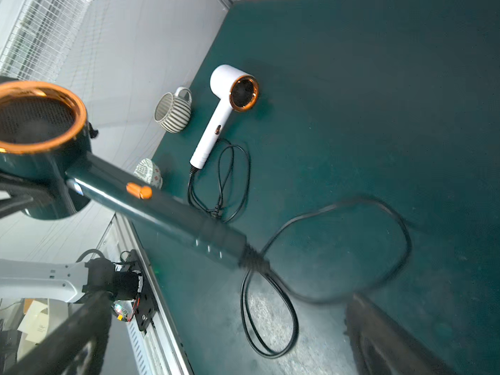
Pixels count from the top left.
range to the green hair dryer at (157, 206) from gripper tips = 114mm.
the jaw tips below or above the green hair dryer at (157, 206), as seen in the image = Below.
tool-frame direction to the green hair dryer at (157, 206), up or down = Down.
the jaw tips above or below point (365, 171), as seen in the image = Below.
